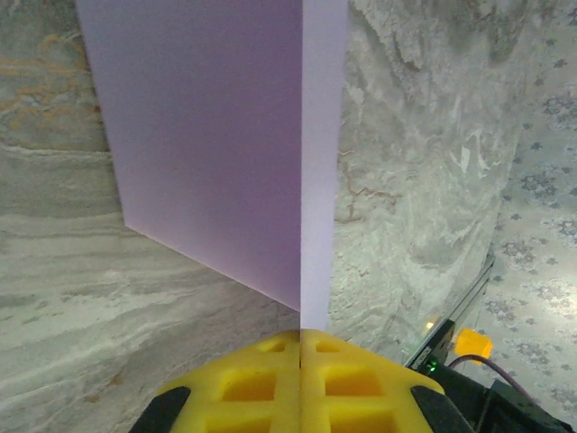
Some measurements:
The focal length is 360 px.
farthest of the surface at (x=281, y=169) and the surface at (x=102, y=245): the surface at (x=102, y=245)
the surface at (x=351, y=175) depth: 7 in
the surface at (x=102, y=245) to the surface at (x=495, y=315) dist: 28 in
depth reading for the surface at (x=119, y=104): 3 in
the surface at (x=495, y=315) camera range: 25 in
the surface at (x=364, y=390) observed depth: 3 in
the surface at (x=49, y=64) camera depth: 3 in
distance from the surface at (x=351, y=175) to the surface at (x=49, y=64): 5 in
